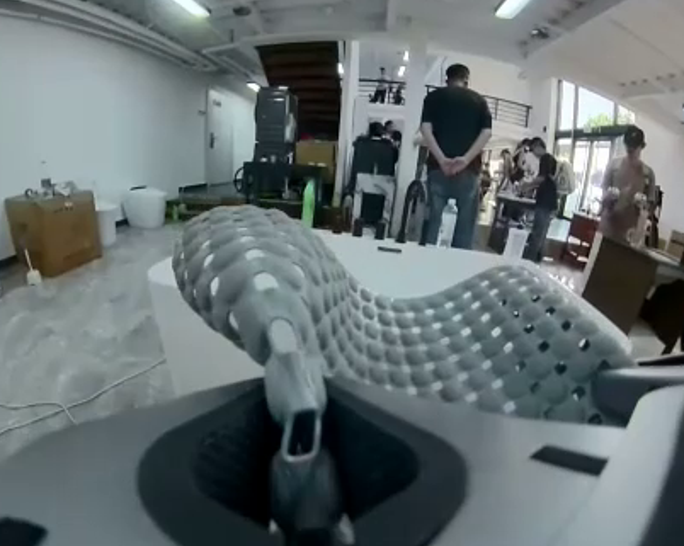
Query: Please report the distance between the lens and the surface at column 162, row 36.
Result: About 188.1 cm.
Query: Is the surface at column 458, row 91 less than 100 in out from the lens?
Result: Yes.
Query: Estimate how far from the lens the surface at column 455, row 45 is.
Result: About 255.3 cm.
